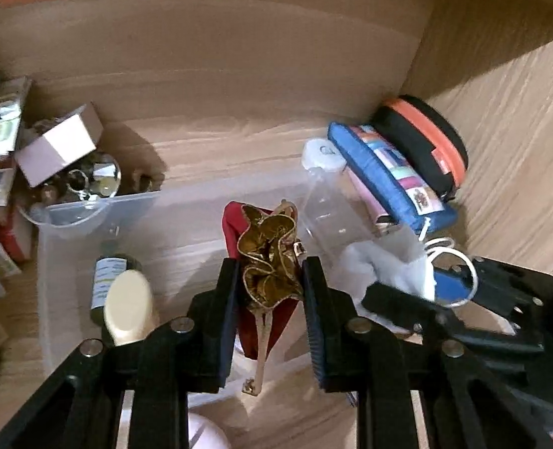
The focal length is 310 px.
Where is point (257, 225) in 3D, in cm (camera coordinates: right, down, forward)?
(-0.8, 0.1, 13.0)

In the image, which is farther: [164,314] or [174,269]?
[174,269]

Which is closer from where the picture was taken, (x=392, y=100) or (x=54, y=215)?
(x=54, y=215)

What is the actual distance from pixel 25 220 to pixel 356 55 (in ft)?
1.376

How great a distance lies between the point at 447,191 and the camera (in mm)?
349

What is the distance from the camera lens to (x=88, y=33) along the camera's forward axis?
0.623 ft

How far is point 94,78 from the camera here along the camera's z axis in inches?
8.85

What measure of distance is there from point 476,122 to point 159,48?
39.0 cm

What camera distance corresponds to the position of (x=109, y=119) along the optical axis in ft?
0.870

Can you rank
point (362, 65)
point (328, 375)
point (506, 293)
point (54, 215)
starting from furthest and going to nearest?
1. point (362, 65)
2. point (54, 215)
3. point (506, 293)
4. point (328, 375)

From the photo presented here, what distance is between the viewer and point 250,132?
1.202ft

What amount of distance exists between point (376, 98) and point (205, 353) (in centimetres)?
43.9

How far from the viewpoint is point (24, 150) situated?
179mm

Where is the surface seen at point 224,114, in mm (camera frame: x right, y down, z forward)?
(-59, -124, 329)

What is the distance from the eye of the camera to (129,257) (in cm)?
22.0

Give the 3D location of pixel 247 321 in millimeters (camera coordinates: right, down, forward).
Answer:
(-11, 38, 116)

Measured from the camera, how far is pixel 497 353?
0.105 metres

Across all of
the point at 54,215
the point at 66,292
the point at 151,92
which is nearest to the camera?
the point at 54,215

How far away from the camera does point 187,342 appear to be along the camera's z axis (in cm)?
7.6

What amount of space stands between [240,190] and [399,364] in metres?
0.220

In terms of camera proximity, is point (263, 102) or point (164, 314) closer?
point (164, 314)

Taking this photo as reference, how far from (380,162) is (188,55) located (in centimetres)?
25.3

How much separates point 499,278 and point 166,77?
32.6 centimetres
